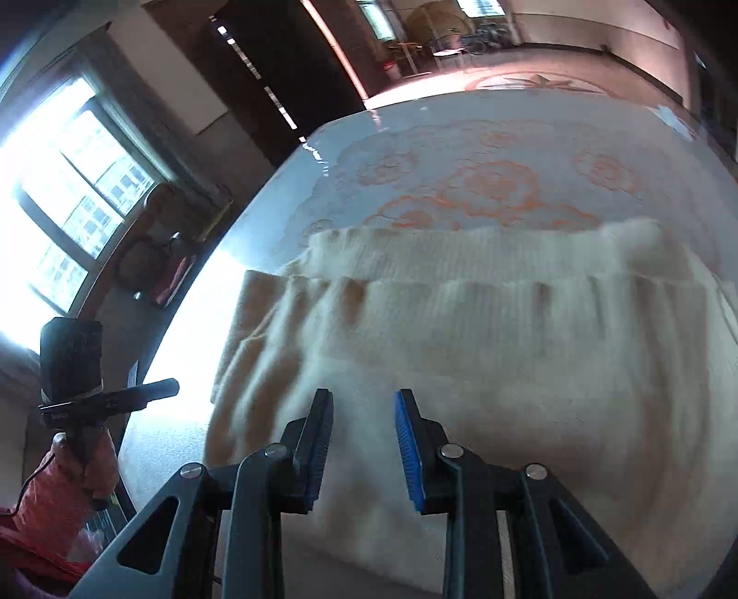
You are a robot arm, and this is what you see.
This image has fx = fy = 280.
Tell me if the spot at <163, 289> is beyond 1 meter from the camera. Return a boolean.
True
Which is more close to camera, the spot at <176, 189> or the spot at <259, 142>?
The spot at <176, 189>
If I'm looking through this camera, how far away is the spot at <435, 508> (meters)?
0.06 meters
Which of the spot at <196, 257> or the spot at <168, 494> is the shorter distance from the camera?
The spot at <168, 494>
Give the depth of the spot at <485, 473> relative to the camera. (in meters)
0.07 meters
